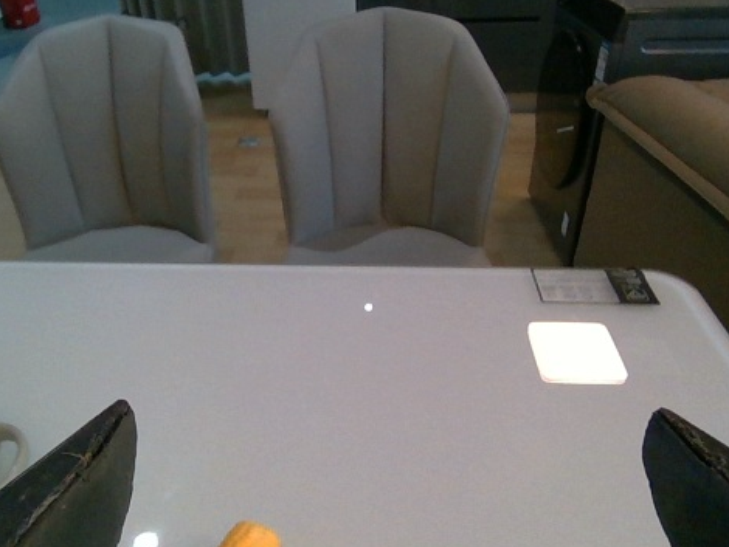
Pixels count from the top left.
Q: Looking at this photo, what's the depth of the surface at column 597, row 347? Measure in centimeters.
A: About 67.2 cm.
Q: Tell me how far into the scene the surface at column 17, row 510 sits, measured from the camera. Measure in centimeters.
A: About 7.1 cm.
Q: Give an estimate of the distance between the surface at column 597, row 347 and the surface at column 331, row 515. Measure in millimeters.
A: About 357 mm.
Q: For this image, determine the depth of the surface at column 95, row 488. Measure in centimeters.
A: About 8.2 cm.
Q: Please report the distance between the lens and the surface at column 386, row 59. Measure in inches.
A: About 48.3 in.
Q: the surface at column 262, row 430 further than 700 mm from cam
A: No.
